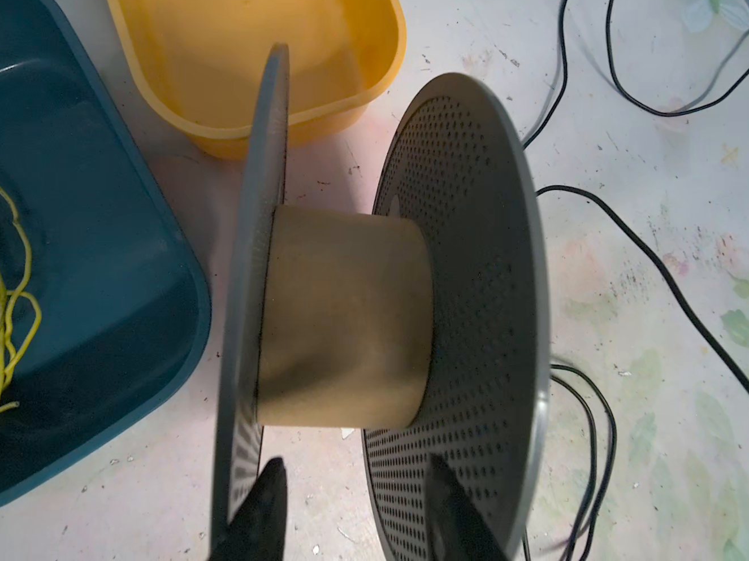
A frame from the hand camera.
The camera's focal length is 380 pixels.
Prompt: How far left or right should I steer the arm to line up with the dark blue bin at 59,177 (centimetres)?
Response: 19.0 cm left

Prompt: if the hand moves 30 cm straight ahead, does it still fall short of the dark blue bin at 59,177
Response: No

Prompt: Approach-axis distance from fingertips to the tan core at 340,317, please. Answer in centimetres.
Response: 4.7 cm

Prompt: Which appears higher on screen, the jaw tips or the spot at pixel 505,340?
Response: The spot at pixel 505,340

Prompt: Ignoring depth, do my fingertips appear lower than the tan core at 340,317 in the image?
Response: Yes

